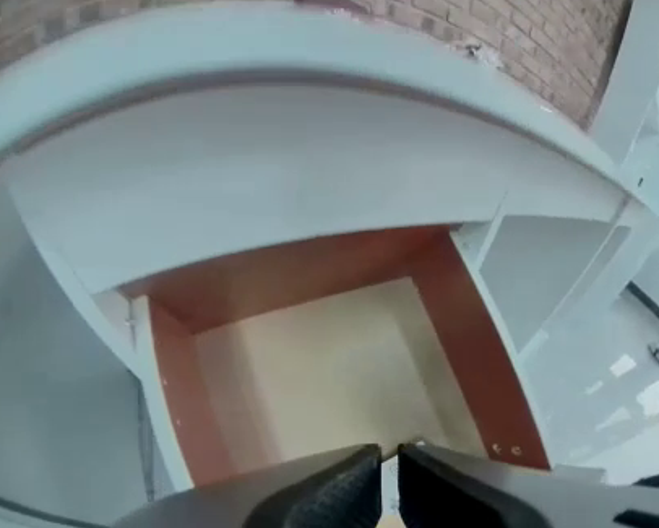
Question: Pixel (172, 307) — depth?
Answer: That's 20.1 cm.

Question: distance camera pixel (301, 275)
Answer: Approximately 23.4 cm.

Question: Tell me the distance from the camera to pixel (473, 415).
Answer: I'd estimate 23.0 cm.

Question: For this image, determine the depth of pixel (228, 436).
Answer: That's 20.4 cm.

